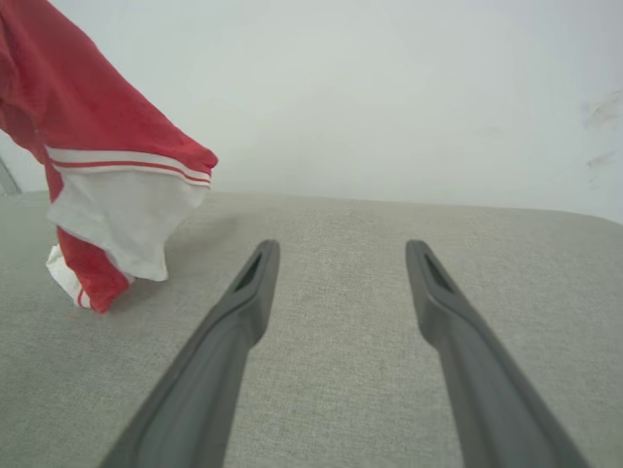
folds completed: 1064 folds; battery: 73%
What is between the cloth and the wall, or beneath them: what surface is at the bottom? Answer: A flat grey surface lies in front of the white wall.
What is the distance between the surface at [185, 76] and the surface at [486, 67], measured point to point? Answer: 21.9 inches
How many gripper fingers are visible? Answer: Two
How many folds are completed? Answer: 1064 folds
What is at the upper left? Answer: Red and white fabric
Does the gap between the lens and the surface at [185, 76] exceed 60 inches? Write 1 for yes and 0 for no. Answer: 0
